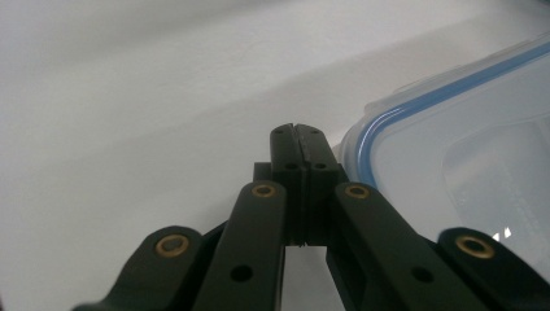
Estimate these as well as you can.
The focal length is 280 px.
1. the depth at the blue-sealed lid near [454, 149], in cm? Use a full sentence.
The depth of the blue-sealed lid near [454, 149] is 18.9 cm.
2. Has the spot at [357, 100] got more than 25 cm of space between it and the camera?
No
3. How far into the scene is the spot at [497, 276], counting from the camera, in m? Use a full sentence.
Measured from the camera, the spot at [497, 276] is 0.053 m away.
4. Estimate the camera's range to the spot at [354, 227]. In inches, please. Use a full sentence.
Relative to the camera, the spot at [354, 227] sits at a depth of 2.6 in.
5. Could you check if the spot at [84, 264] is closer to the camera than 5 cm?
No
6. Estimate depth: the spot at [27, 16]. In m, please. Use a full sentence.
The spot at [27, 16] sits 0.133 m from the camera.
